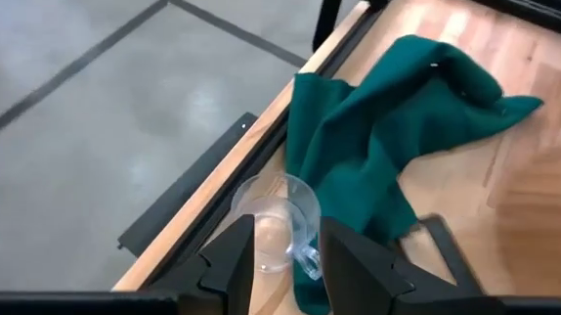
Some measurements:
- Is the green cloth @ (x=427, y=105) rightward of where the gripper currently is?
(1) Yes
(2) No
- (1)
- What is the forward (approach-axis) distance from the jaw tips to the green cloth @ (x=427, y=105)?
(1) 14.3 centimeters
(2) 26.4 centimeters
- (2)
